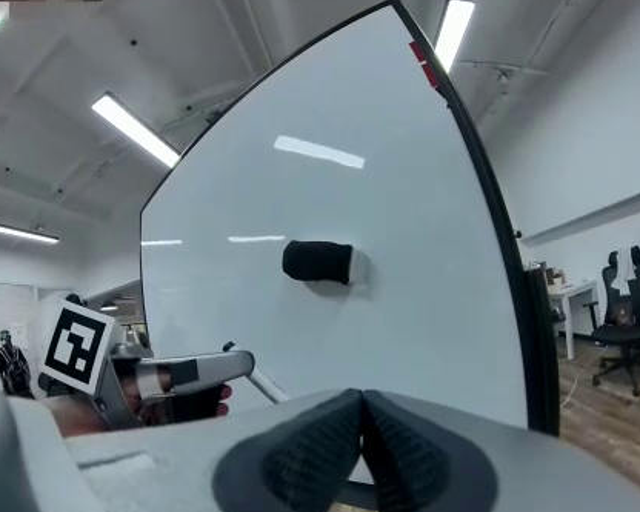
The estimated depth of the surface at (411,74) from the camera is 304 millimeters.
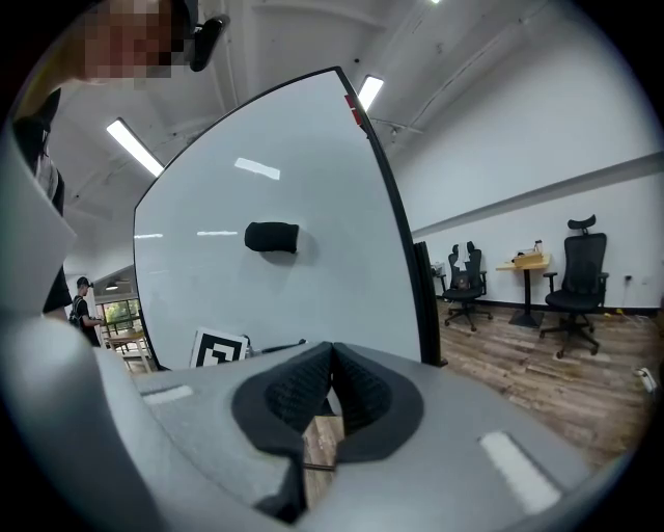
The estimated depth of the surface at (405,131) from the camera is 2188 millimeters.
